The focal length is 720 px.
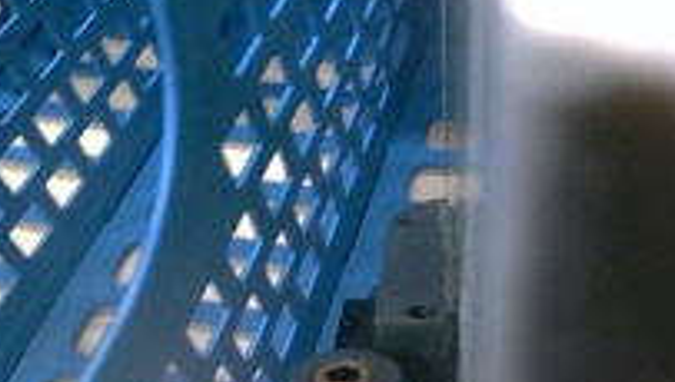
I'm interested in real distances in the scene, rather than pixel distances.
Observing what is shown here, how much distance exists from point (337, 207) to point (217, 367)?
0.233 feet

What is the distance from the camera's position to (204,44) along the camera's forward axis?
129 mm

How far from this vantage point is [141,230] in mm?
246

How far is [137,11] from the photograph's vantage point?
25.5 cm

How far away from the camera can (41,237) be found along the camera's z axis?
9.43 inches

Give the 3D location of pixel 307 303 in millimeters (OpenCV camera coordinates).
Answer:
(-7, 30, 194)

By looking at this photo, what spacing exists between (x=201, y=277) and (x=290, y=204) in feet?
0.134

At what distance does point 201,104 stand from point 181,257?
27mm

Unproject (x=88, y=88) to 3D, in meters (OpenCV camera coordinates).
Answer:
(-0.077, -0.032, 0.239)

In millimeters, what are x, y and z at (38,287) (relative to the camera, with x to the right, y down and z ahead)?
(-87, 29, 224)

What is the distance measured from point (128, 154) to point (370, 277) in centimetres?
9.8

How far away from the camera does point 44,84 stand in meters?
0.215

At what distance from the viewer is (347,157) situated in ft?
0.705

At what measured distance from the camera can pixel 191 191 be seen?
5.19 inches

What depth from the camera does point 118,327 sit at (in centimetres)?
11.7

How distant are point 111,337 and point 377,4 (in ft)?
0.445

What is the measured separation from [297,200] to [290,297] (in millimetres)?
24

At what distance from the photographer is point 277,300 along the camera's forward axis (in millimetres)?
175
